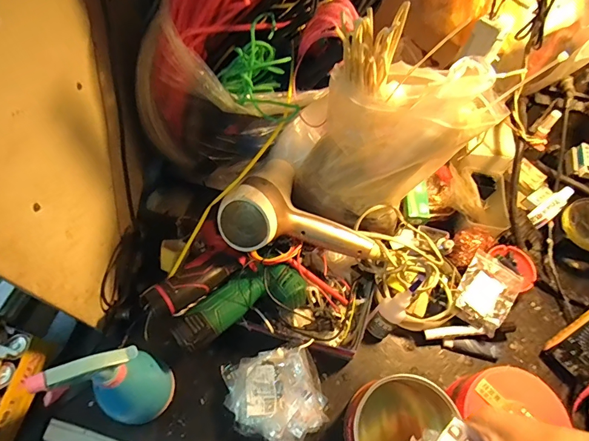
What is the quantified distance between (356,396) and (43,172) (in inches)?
18.55

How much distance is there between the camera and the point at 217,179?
673mm

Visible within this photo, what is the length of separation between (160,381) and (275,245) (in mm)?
228

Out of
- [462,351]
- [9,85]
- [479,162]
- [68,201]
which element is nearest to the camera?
[9,85]

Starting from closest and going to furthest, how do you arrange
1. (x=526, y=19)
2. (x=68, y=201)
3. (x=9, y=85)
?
(x=9, y=85) → (x=68, y=201) → (x=526, y=19)

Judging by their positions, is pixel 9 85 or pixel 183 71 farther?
pixel 183 71

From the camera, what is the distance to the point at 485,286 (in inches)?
23.53

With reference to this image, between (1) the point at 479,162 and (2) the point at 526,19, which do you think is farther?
(1) the point at 479,162

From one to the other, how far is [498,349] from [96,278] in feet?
1.889

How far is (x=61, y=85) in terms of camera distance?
0.398m

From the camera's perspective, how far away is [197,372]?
21.88 inches

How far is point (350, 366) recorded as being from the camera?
0.571 metres

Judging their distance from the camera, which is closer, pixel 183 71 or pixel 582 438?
pixel 582 438

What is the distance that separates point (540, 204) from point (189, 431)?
2.119 ft

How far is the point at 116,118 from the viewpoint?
20.13 inches

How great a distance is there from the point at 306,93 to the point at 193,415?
45.0 centimetres

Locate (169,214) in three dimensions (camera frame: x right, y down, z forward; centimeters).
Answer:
(-21.3, -1.0, 67.0)

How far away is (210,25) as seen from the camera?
433 millimetres

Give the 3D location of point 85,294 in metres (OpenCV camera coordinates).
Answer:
(-0.250, 0.089, 0.467)

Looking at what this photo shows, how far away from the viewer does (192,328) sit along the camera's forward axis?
1.586ft

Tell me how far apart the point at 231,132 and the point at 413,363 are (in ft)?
1.421

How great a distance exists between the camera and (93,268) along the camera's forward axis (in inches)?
19.25

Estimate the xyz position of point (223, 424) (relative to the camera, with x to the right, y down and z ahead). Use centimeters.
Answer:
(-9.4, 27.1, 52.0)
